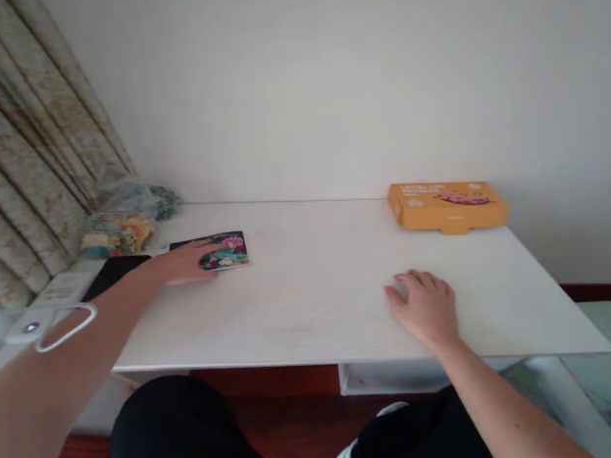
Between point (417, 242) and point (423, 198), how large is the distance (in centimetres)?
12.8

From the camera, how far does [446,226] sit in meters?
0.65

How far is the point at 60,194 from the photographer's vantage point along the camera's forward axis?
21.58 inches

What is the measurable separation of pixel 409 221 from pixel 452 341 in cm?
31.2

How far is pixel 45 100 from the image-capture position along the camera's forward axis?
0.46m

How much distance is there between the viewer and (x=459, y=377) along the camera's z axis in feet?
1.29

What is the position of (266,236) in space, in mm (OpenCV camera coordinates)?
(-88, 18, 717)

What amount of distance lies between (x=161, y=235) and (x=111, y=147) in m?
0.27

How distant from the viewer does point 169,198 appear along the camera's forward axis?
72.6 cm

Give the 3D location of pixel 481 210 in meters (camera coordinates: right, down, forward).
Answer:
(0.382, -0.055, 0.649)

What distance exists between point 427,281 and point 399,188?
302 millimetres

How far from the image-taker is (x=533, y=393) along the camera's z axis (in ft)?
2.41

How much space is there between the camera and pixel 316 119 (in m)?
1.14

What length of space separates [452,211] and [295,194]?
66.9 centimetres

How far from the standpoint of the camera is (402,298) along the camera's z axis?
1.656 ft

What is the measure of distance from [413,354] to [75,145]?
72.3 cm

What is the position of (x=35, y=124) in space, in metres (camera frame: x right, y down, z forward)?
(-0.439, -0.228, 0.485)

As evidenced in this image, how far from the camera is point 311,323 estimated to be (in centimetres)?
48.8
